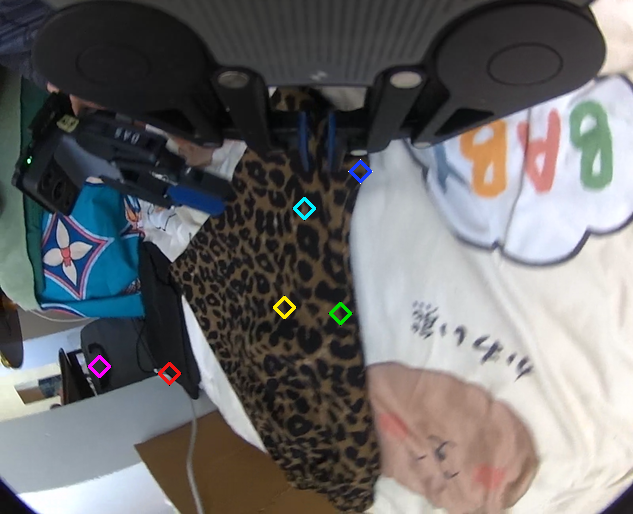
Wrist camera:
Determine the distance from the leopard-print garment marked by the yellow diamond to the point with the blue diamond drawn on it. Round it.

13 cm.

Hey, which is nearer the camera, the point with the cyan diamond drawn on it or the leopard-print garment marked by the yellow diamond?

The point with the cyan diamond drawn on it.

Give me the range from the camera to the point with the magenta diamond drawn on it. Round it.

59 cm.

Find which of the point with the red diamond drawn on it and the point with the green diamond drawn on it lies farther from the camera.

The point with the red diamond drawn on it.

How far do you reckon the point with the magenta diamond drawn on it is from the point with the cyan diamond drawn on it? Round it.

82 cm.

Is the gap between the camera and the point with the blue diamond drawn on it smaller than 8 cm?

No.

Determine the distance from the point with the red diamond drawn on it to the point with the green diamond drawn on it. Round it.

49 cm.

